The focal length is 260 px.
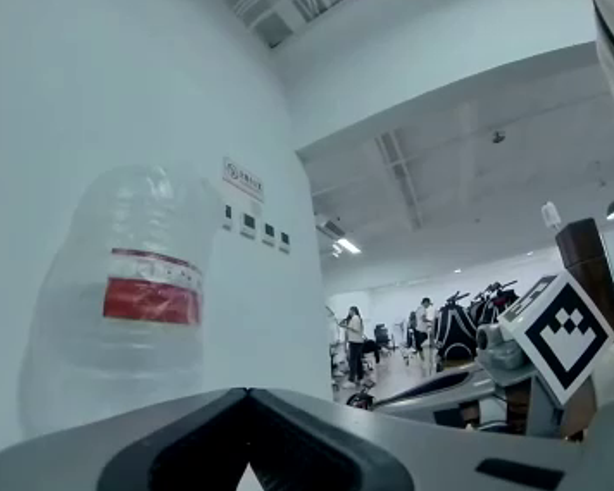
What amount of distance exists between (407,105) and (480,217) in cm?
558.5

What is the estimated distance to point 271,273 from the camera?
1081 mm

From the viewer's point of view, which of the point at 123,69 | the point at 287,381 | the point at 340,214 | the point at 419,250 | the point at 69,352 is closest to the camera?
the point at 69,352

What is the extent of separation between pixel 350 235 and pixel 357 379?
3250 millimetres

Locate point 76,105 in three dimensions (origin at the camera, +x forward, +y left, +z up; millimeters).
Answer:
(461, 564, 374)

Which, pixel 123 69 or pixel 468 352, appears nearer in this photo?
pixel 123 69

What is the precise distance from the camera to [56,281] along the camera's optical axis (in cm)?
29.4

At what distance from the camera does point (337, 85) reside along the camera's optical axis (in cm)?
169.7

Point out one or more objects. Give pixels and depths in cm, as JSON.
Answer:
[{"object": "bottle", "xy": [138, 310], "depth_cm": 29.9}]

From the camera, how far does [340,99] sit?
1.66 metres

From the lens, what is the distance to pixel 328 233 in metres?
5.27

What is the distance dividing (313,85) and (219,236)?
1.54m

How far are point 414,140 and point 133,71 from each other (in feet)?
12.62

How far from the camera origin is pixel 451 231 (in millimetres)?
6050

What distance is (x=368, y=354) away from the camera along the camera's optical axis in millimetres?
5832

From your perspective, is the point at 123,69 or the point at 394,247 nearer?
the point at 123,69

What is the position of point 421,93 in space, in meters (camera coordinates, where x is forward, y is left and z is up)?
(1.412, -0.698, 0.887)

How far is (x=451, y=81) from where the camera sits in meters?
1.34
